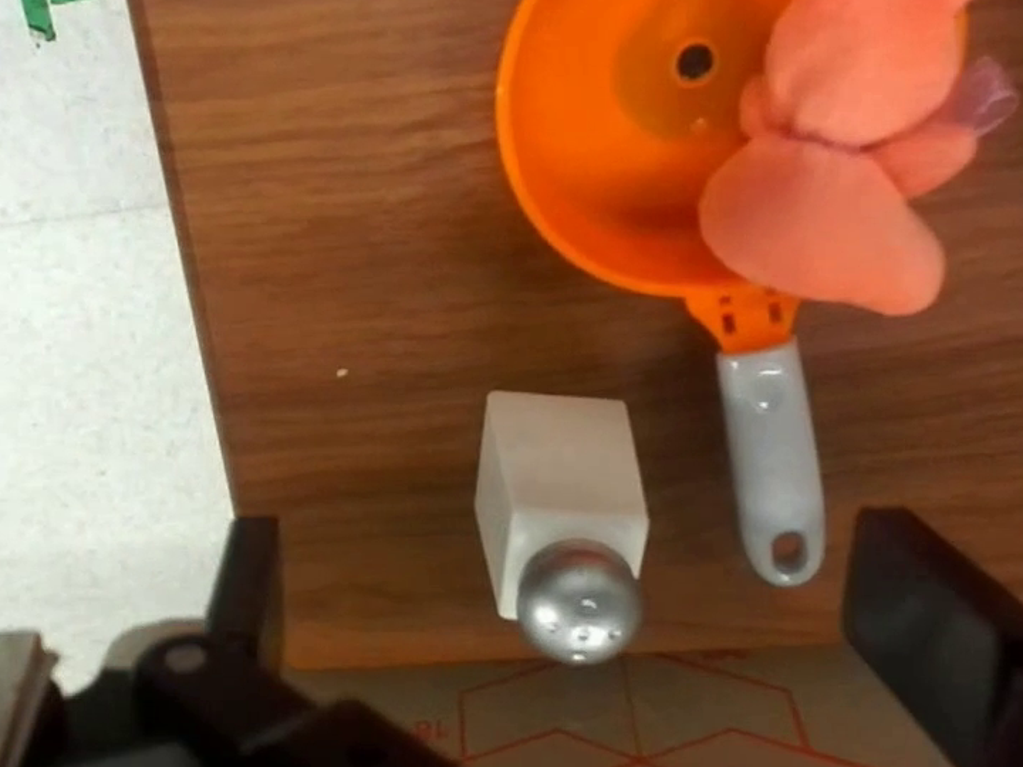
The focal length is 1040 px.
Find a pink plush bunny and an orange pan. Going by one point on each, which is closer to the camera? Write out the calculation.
Pink plush bunny: pixel (850, 70), depth ≈ 19.3 cm
Orange pan: pixel (573, 154), depth ≈ 23.3 cm
Compare the depths: 19.3 < 23.3
Closer to the camera: pink plush bunny
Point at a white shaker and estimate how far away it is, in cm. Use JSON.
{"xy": [564, 460], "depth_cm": 24.1}
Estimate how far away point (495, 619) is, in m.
0.305
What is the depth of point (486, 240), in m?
0.258
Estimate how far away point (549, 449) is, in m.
0.245
